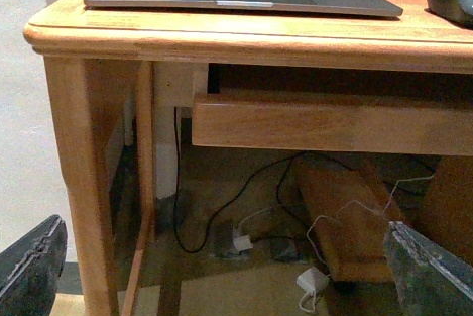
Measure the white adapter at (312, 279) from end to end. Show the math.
True size ~ 6.3 cm
Opposite edges: (304, 270), (321, 290)
Size in pixels = sqrt((321 - 304)**2 + (290 - 270)**2) = 26 px
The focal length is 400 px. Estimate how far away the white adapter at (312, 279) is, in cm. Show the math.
Depth = focal length * true size / size in pixels = 400 * 6.3 / 26 = 96.9 cm
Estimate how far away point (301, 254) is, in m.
1.11
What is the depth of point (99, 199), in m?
0.45
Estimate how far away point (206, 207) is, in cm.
127.1
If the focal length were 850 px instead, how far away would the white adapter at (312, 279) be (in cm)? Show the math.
Depth = focal length * true size / size in pixels = 850 * 6.3 / 26 = 206.0 cm
